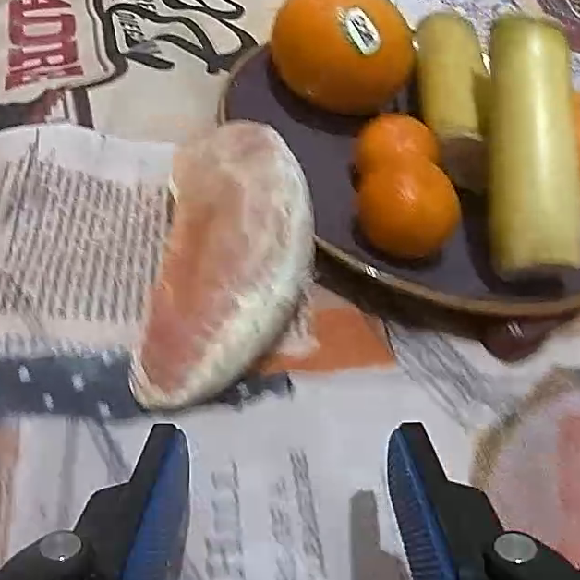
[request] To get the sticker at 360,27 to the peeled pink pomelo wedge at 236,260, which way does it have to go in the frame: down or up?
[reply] Down.
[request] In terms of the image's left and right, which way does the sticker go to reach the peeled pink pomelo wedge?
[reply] Left.
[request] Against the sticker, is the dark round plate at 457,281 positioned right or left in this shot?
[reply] Right.
